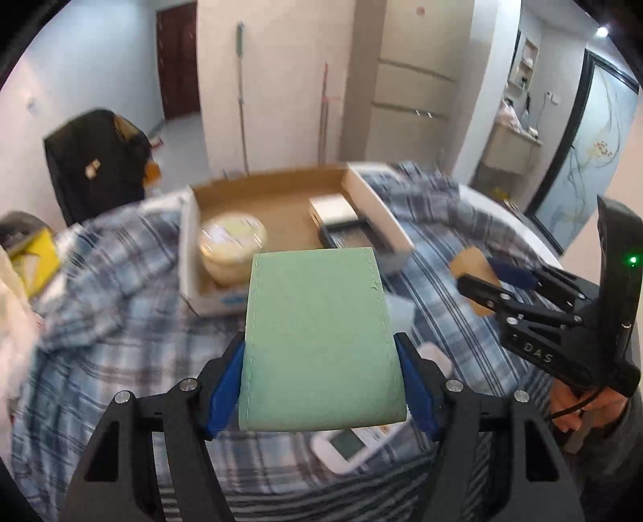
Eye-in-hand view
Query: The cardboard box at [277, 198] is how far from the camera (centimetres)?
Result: 35
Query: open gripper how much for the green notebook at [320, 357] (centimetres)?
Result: 7
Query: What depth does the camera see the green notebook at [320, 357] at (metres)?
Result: 0.10
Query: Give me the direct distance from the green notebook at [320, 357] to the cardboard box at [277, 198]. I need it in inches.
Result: 11
